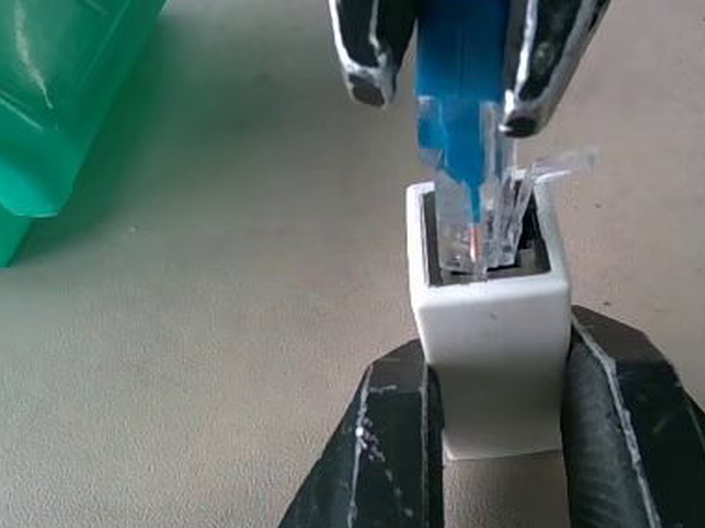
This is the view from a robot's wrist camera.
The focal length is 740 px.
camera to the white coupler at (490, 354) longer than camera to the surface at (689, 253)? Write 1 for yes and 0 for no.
0
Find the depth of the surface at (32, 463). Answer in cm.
11.2
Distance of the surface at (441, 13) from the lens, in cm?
6.7
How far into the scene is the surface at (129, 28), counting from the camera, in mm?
150
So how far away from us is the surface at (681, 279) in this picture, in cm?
11.2
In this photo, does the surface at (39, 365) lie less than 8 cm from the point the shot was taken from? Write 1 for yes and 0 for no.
0
